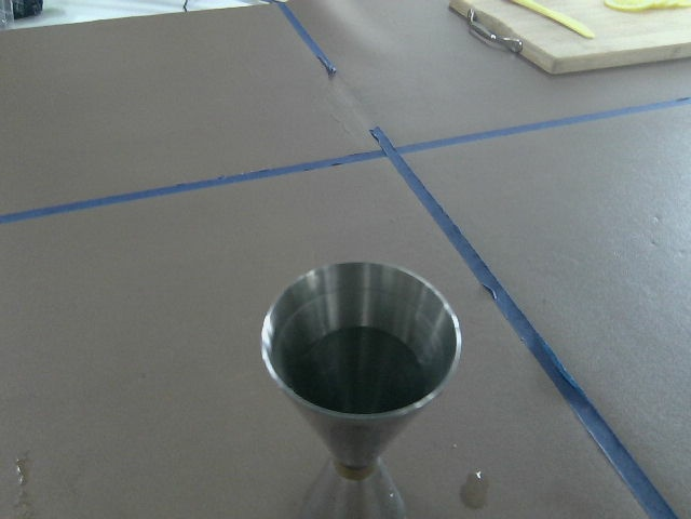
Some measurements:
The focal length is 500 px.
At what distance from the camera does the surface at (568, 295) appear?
Depth: 0.289 meters.
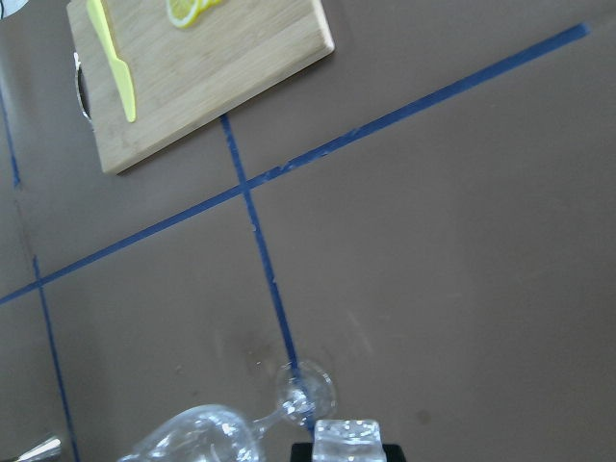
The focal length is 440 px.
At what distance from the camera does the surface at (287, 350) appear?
Depth: 0.445 meters.
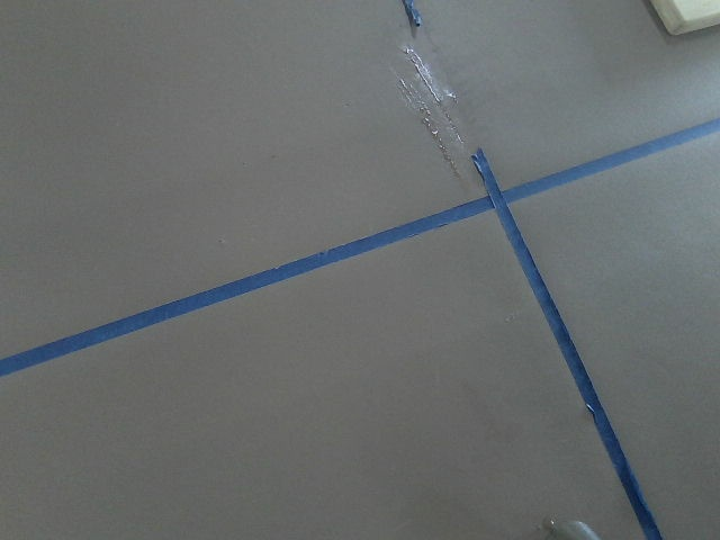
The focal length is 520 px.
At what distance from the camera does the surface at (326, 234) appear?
Depth: 0.358 meters.
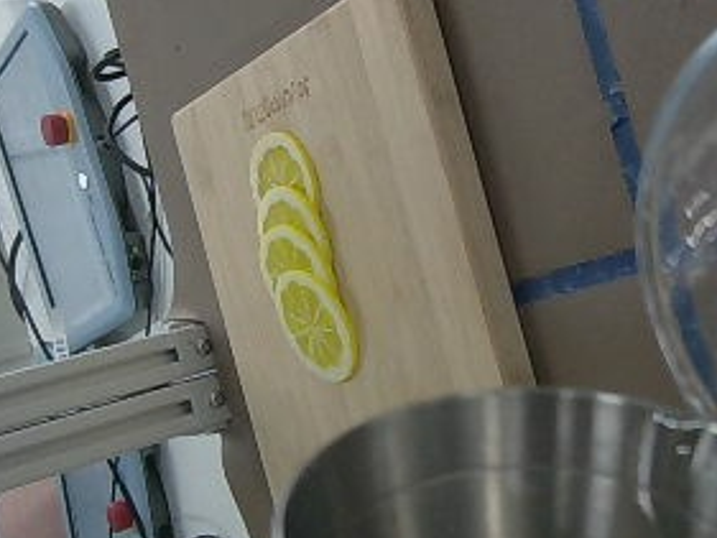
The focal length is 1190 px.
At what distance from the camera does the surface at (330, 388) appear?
Depth: 0.598 meters.
